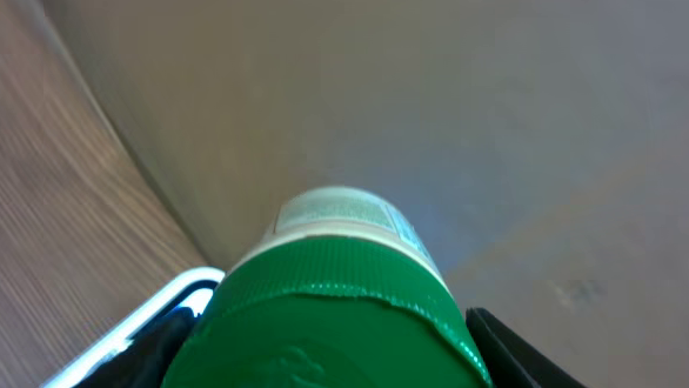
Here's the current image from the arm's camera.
Tell me the distance from the camera to the point at (400, 120). Reply in plain English.

About 20.1 centimetres from the camera.

Estimate the distance that separates the point at (162, 166) and the point at (460, 146). Reply in plain English.

My estimate is 27.7 centimetres.

From where this photo was taken, how far away is the point at (162, 318)? Reply in plain English.

It's roughly 20.7 centimetres from the lens.

